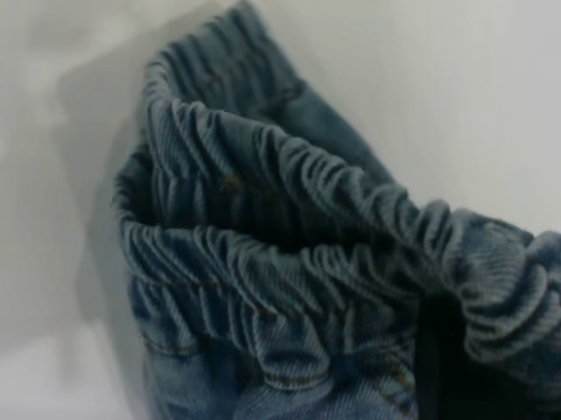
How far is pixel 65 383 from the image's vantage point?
20.4cm

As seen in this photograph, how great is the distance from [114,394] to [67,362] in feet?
0.08

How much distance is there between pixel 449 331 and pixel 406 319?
0.121 feet

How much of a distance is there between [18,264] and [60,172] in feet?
0.12

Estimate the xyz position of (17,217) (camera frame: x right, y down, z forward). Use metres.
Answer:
(-0.093, 0.000, 0.188)

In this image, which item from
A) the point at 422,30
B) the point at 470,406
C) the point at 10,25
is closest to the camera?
the point at 470,406

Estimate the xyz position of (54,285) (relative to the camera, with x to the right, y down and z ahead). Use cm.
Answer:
(-8.5, 2.5, 19.8)

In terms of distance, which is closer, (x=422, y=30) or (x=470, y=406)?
(x=470, y=406)

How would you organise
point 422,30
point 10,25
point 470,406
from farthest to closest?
point 422,30 > point 10,25 > point 470,406

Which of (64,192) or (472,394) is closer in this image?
(472,394)

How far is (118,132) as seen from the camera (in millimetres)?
203

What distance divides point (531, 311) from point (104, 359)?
16.4 centimetres

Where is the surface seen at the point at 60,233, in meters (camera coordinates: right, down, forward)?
(-0.082, 0.006, 0.197)

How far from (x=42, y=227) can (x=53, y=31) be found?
2.71 inches

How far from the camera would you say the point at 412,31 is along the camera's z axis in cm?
27.7

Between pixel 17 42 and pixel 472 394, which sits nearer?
pixel 472 394

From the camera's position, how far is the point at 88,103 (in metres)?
0.20

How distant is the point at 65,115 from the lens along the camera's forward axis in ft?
0.63

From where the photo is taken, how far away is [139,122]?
206 mm

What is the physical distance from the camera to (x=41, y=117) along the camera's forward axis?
0.618 feet

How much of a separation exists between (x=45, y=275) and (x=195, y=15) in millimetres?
115

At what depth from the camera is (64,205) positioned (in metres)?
0.20

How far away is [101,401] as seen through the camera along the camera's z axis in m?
0.21
